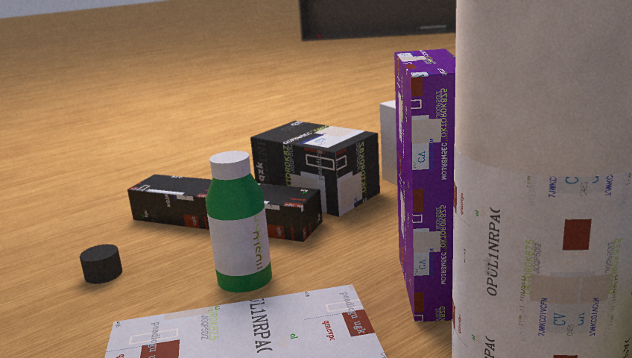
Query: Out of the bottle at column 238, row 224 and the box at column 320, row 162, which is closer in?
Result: the bottle
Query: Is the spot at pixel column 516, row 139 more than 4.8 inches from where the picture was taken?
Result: yep
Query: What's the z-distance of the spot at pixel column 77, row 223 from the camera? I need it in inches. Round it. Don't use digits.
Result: twenty-four inches
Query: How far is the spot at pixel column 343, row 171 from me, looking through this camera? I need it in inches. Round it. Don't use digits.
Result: twenty-three inches
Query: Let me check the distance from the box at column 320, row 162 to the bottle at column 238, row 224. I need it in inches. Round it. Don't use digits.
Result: six inches
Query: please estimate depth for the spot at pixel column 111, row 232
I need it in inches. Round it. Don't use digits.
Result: twenty-three inches
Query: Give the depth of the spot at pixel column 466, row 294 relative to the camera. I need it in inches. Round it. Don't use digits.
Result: eleven inches
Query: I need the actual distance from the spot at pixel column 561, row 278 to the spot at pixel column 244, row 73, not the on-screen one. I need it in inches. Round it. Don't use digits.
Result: forty-eight inches
